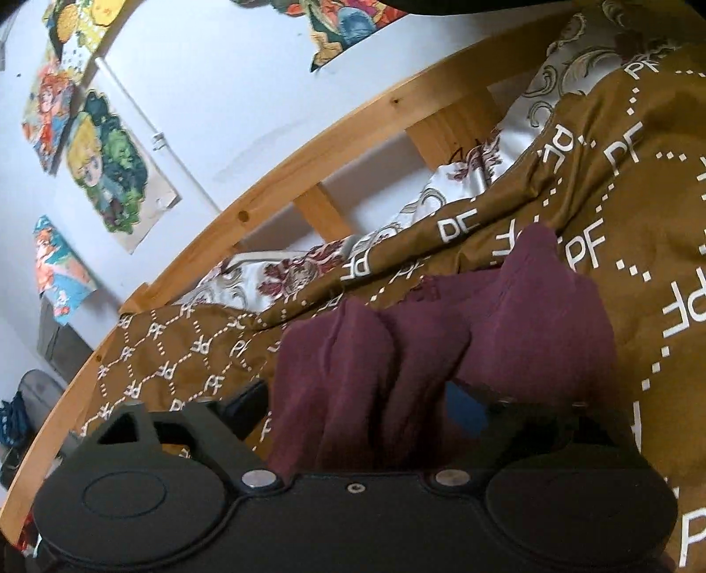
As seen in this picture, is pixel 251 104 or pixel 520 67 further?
pixel 251 104

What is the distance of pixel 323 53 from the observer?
37.0cm

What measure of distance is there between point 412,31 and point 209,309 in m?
0.51

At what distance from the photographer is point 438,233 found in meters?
0.23

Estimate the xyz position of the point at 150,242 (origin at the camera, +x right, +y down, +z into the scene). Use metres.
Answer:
(-0.468, -0.140, 0.631)

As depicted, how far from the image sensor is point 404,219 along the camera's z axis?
37.7cm

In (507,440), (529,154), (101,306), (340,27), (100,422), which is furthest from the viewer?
(101,306)

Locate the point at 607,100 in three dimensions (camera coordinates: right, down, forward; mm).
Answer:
(153, -125, 129)

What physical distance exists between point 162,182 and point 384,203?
43.7cm

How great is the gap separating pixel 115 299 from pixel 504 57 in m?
1.06

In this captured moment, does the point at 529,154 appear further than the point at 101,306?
No

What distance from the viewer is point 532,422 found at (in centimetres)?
7.6

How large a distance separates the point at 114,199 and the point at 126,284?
0.849 ft

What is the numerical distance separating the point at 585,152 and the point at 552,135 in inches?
1.17

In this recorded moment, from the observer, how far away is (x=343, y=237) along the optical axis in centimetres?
47.9

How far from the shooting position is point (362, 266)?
11.05 inches

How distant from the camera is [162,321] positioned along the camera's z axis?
18.98 inches

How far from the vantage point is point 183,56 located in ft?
1.24

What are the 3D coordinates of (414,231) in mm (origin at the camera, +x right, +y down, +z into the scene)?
(43, -55, 243)

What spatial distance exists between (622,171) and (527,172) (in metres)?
0.07

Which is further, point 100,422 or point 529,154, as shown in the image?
point 100,422

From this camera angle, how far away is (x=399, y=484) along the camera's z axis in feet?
0.18

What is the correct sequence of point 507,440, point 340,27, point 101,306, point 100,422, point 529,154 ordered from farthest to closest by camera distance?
point 101,306
point 100,422
point 340,27
point 529,154
point 507,440
